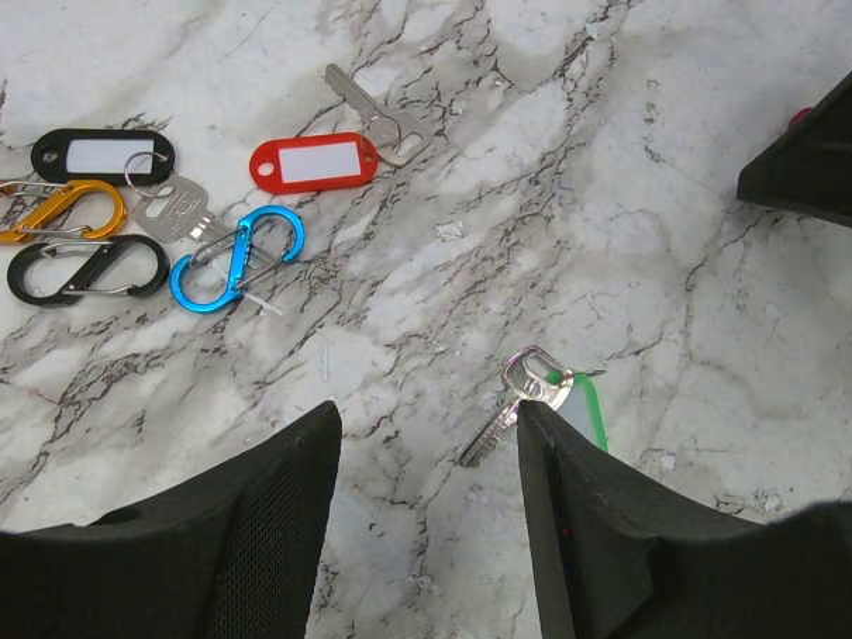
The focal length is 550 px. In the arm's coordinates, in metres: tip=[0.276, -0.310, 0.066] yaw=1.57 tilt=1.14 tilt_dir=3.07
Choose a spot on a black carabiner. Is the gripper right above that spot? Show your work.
Black carabiner: pixel (110, 249)
Spot straight below the gripper: (412, 433)
Error right in the image ≈ -0.107 m
Error up in the image ≈ 0.062 m
Image right, in the arm's axes = (cos(yaw), sin(yaw)) = (cos(1.57), sin(1.57)) = (0.001, 1.000)
Image up, in the arm's axes = (-sin(yaw), cos(yaw)) = (-1.000, 0.001)
Move = error right × image right + error up × image up = -0.107 × (0.001, 1.000) + 0.062 × (-1.000, 0.001) = (-0.062, -0.107) m
New position = tip + move = (0.276, -0.310) + (-0.062, -0.107) = (0.214, -0.417) m
Length of the move = √((-0.062)² + (-0.107)²) = 0.124 m
Lined up (within 0.02 m)? 0.124 ≥ 0.02, so no
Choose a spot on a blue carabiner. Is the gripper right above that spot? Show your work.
Blue carabiner: pixel (233, 292)
Spot straight below the gripper: (412, 433)
Error right in the image ≈ -0.065 m
Error up in the image ≈ 0.049 m
Image right, in the arm's axes = (cos(yaw), sin(yaw)) = (cos(1.57), sin(1.57)) = (0.001, 1.000)
Image up, in the arm's axes = (-sin(yaw), cos(yaw)) = (-1.000, 0.001)
Move = error right × image right + error up × image up = -0.065 × (0.001, 1.000) + 0.049 × (-1.000, 0.001) = (-0.049, -0.065) m
New position = tip + move = (0.276, -0.310) + (-0.049, -0.065) = (0.227, -0.375) m
Length of the move = √((-0.049)² + (-0.065)²) = 0.081 m
Lined up (within 0.02 m)? 0.081 ≥ 0.02, so no
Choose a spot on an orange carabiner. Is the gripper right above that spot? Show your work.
Orange carabiner: pixel (61, 200)
Spot straight below the gripper: (412, 433)
Error right in the image ≈ -0.125 m
Error up in the image ≈ 0.080 m
Image right, in the arm's axes = (cos(yaw), sin(yaw)) = (cos(1.57), sin(1.57)) = (0.001, 1.000)
Image up, in the arm's axes = (-sin(yaw), cos(yaw)) = (-1.000, 0.001)
Move = error right × image right + error up × image up = -0.125 × (0.001, 1.000) + 0.080 × (-1.000, 0.001) = (-0.080, -0.125) m
New position = tip + move = (0.276, -0.310) + (-0.080, -0.125) = (0.196, -0.435) m
Length of the move = √((-0.080)² + (-0.125)²) = 0.148 m
Lined up (within 0.02 m)? 0.148 ≥ 0.02, so no
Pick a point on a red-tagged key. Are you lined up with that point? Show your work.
Red-tagged key: pixel (330, 161)
Spot straight below the gripper: (412, 433)
Error right in the image ≈ -0.034 m
Error up in the image ≈ 0.104 m
Image right, in the arm's axes = (cos(yaw), sin(yaw)) = (cos(1.57), sin(1.57)) = (0.001, 1.000)
Image up, in the arm's axes = (-sin(yaw), cos(yaw)) = (-1.000, 0.001)
Move = error right × image right + error up × image up = -0.034 × (0.001, 1.000) + 0.104 × (-1.000, 0.001) = (-0.104, -0.034) m
New position = tip + move = (0.276, -0.310) + (-0.104, -0.034) = (0.172, -0.344) m
Length of the move = √((-0.104)² + (-0.034)²) = 0.109 m
Lined up (within 0.02 m)? 0.109 ≥ 0.02, so no
